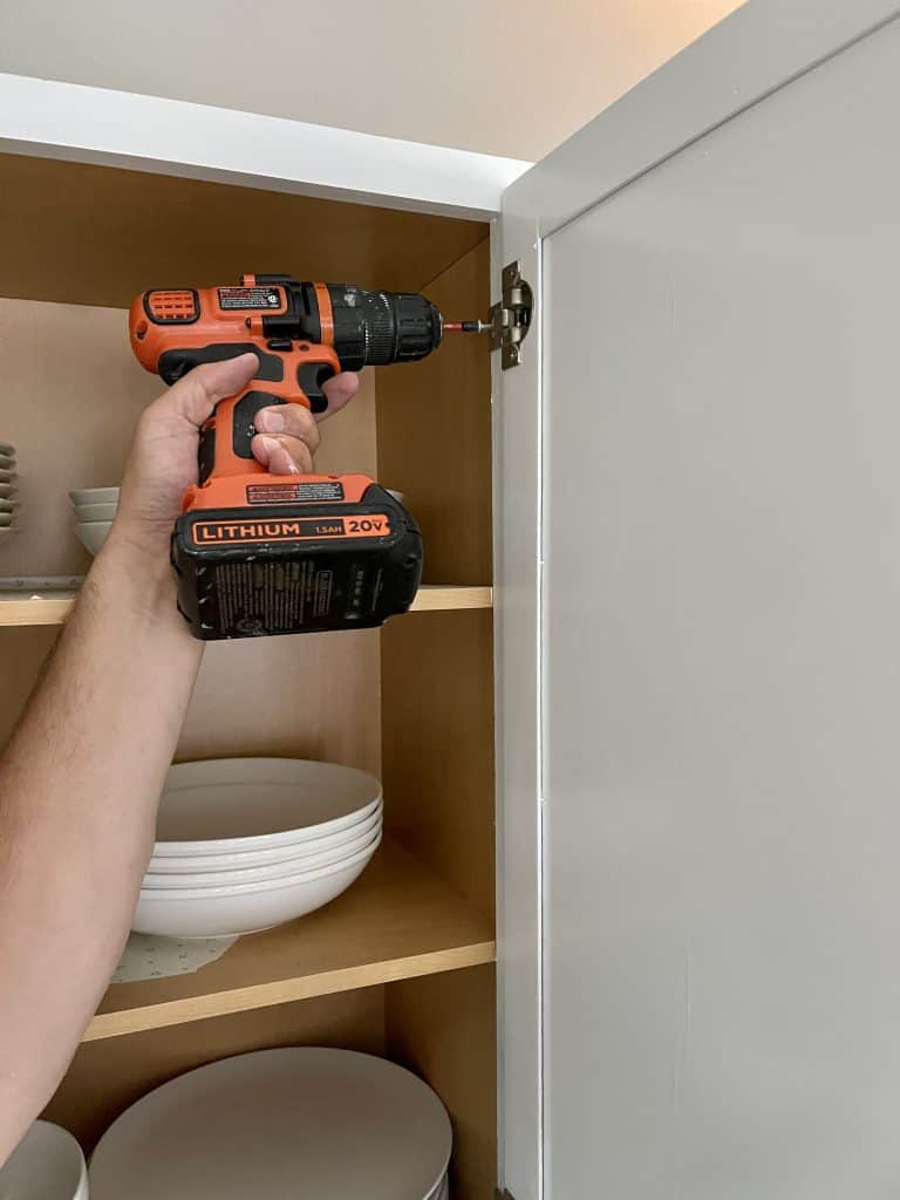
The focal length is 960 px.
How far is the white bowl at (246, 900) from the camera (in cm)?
86.8
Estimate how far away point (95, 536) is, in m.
0.928
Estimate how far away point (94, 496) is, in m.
0.908
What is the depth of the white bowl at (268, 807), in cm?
112.1
